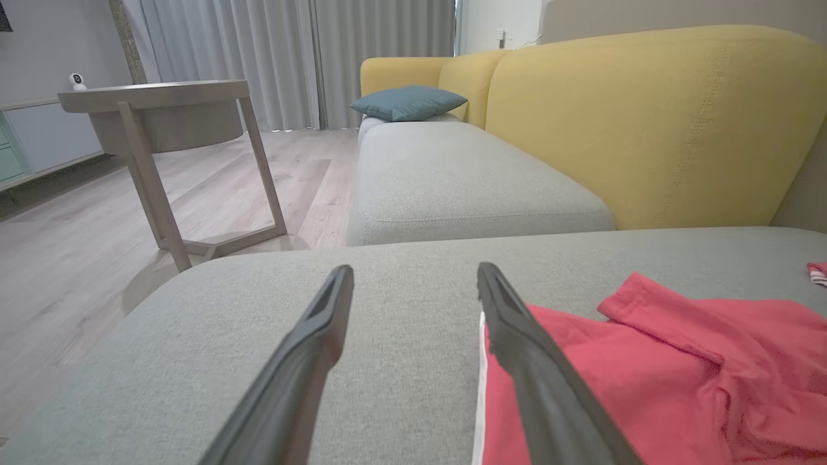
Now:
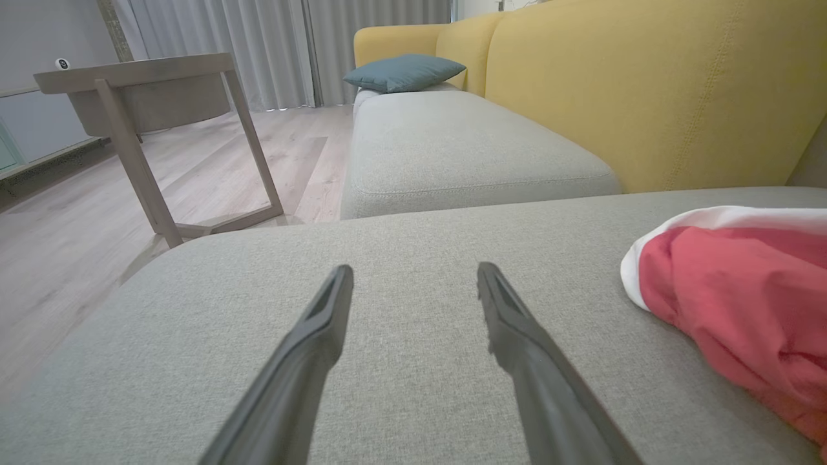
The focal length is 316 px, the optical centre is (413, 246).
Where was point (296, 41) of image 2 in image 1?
[305, 67]
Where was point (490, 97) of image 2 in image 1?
[491, 129]
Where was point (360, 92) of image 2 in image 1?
[366, 119]
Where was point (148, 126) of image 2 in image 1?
[165, 148]
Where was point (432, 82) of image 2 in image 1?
[435, 113]
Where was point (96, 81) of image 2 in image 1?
[119, 104]
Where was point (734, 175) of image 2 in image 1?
[721, 214]
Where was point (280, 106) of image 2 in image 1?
[286, 127]
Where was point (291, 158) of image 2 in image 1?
[295, 179]
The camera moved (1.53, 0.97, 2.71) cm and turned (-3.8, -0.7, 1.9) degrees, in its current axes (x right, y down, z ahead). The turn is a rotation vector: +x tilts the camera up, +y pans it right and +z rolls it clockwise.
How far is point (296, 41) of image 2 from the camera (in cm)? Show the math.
In image 1: (305, 67)
Lens distortion: small
Corrected for the turn = (305, 67) rotated by (3.8, 0.7, -1.9) degrees = (299, 43)
Parallax in x = 299 - 296 = 3 px, too small to triangulate
Depth by eye ≈ 309.5 cm
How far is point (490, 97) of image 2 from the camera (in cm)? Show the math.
In image 1: (491, 129)
Lens distortion: small
Corrected for the turn = (491, 129) rotated by (3.8, 0.7, -1.9) degrees = (493, 101)
Parallax in y = 101 - 97 = 4 px, too small to triangulate
Depth by eye ≈ 142.6 cm
